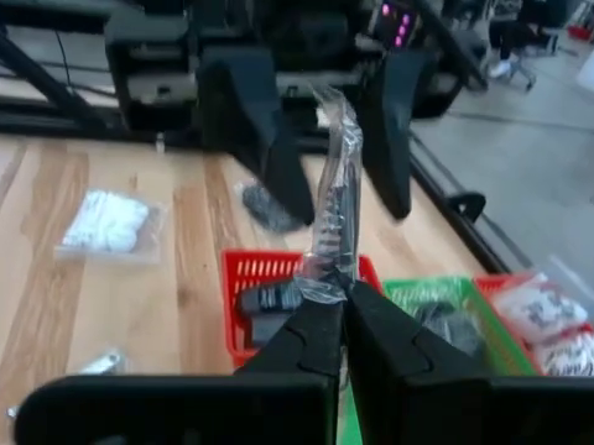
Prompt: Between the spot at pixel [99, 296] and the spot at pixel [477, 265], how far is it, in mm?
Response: Roughly 465 mm.

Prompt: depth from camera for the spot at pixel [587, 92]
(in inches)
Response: Roughly 205.3 in.

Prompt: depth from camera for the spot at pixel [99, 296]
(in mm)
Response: Roughly 377 mm.

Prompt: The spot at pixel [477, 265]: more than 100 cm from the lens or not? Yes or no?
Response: No.

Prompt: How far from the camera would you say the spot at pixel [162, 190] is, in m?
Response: Roughly 0.514 m.

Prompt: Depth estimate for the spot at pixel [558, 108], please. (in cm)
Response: Roughly 449.5 cm.

